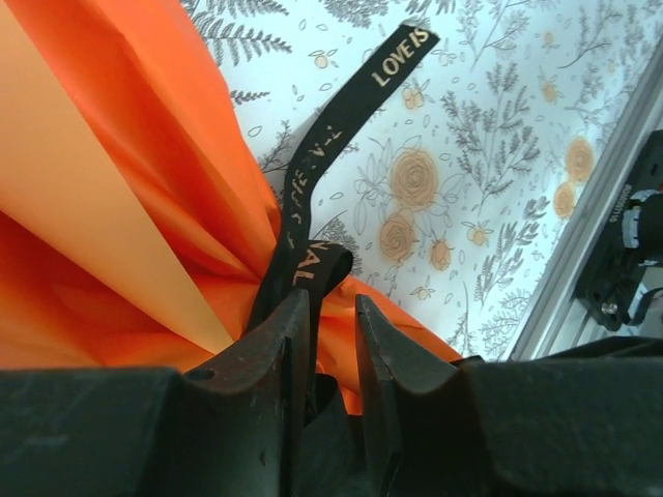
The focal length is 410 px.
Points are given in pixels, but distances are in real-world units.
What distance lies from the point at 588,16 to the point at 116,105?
1.276ft

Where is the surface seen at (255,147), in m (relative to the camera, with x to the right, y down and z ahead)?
(-0.039, -0.054, 0.217)

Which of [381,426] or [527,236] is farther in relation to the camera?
[527,236]

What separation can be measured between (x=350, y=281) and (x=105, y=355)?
4.21 inches

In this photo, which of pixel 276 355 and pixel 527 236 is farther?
pixel 527 236

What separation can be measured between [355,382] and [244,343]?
105 millimetres

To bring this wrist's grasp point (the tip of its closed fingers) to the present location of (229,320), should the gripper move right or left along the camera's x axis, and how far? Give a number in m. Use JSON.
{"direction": "left", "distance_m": 0.040}

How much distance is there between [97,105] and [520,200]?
0.290 metres

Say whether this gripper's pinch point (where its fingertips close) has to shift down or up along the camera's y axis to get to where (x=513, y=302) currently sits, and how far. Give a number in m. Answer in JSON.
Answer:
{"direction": "down", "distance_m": 0.023}

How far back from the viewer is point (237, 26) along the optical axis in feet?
0.687

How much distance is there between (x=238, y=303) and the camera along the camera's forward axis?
0.169 meters

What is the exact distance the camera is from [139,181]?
14.5cm

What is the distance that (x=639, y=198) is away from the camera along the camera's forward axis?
0.363 metres

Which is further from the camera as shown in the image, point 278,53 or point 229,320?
point 278,53

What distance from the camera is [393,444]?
0.068m

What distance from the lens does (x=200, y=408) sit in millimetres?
44

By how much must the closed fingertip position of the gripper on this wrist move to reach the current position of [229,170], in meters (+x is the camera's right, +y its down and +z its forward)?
(-0.039, -0.049, 0.006)

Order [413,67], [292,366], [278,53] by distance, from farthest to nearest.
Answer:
[413,67] → [278,53] → [292,366]

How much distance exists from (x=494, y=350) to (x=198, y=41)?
28.3 cm

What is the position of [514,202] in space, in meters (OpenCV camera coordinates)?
(0.144, -0.036, 0.311)

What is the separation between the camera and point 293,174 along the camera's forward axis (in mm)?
215

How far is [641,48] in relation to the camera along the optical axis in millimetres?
381

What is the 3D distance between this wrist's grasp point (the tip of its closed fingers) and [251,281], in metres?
0.044

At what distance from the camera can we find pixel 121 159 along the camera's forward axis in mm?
143

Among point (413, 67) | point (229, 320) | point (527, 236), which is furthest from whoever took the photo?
point (527, 236)

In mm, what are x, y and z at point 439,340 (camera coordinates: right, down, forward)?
(59, 48, 214)

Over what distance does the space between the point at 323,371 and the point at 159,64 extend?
0.458 feet
